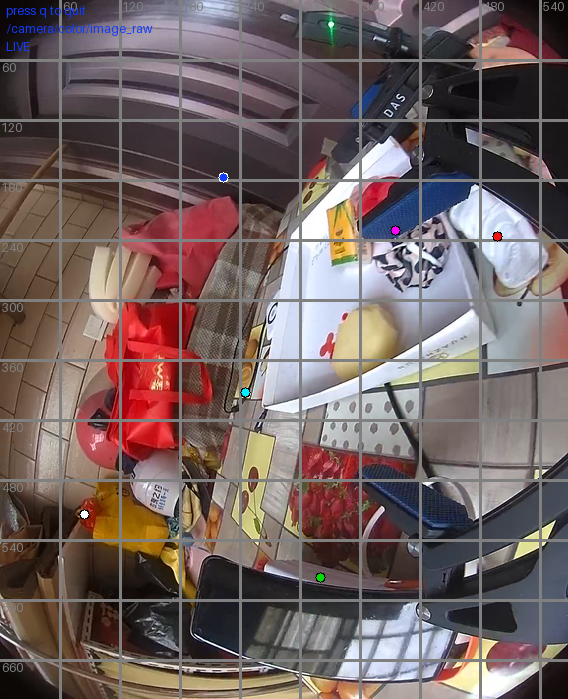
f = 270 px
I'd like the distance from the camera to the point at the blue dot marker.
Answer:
712 mm.
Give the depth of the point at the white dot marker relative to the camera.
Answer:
477 mm.
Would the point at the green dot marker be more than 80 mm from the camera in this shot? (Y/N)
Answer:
Y.
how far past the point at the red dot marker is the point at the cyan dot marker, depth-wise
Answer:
395 mm.
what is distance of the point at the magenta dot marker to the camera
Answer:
92 mm.
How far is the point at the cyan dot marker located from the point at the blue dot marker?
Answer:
677 mm.
